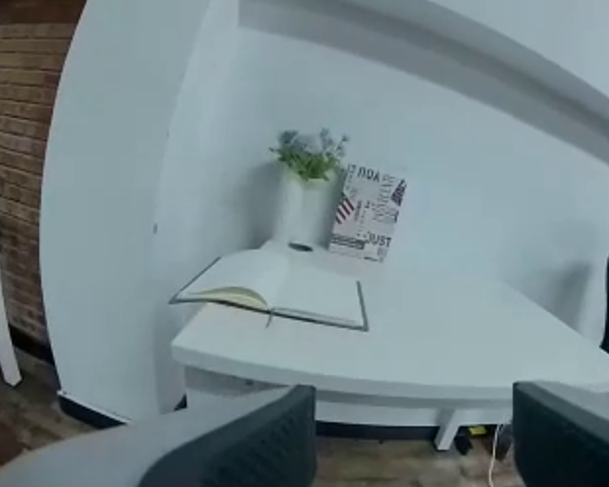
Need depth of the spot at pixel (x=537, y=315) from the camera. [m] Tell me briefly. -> Its depth is about 0.592 m.
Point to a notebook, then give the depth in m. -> (x=277, y=293), 0.499 m
